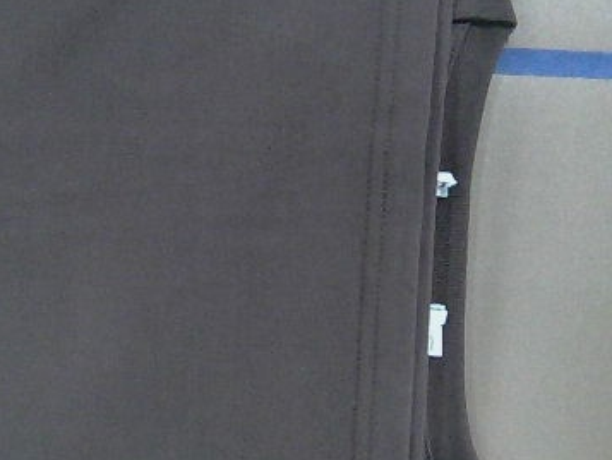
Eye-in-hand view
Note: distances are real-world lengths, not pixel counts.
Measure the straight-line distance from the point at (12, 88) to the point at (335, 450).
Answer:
About 187 millimetres.
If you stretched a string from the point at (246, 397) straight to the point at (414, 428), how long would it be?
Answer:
62 millimetres or so.
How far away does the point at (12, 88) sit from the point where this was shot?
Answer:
Around 307 millimetres.
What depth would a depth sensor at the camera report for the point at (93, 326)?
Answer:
297 millimetres from the camera.
